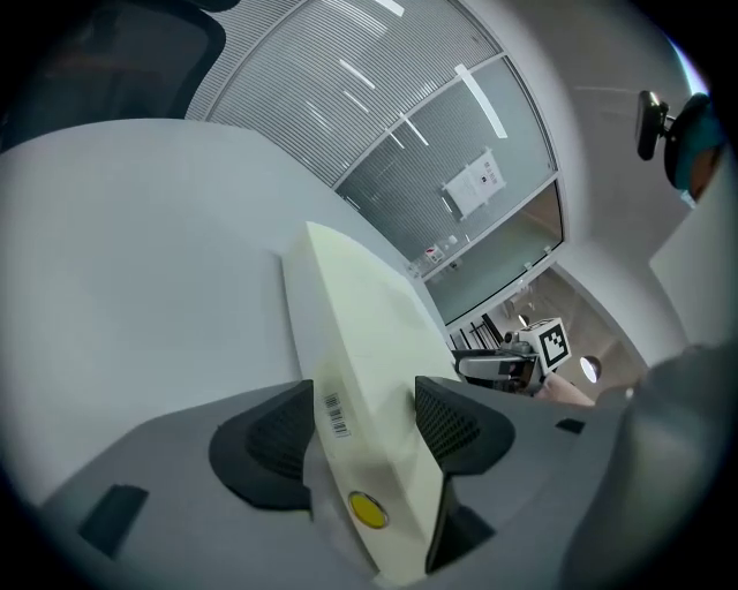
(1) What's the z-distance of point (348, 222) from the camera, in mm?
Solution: 506 millimeters
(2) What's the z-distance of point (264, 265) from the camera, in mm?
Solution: 170 millimeters
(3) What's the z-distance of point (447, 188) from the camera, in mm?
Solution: 1099 millimeters
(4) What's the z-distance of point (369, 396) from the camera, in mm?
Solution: 89 millimeters
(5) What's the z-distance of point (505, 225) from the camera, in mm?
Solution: 1871 millimeters
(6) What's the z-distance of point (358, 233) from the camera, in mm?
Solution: 505 millimeters
